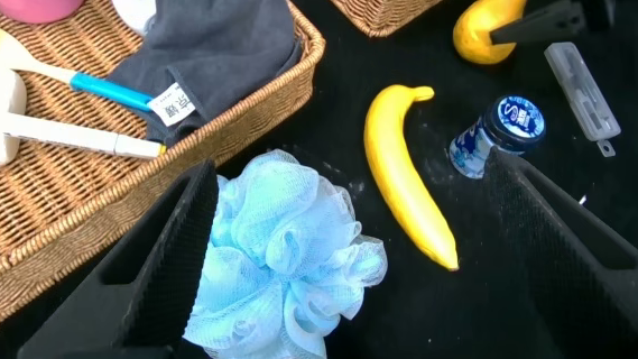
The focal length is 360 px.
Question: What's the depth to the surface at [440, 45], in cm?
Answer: 41.7cm

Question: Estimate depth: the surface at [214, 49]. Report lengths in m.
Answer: 0.314m

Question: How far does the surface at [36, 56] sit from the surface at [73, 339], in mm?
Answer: 363mm

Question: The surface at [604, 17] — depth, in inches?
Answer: 11.8in

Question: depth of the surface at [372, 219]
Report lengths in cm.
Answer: 32.8cm

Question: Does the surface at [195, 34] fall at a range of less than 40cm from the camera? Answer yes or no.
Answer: yes

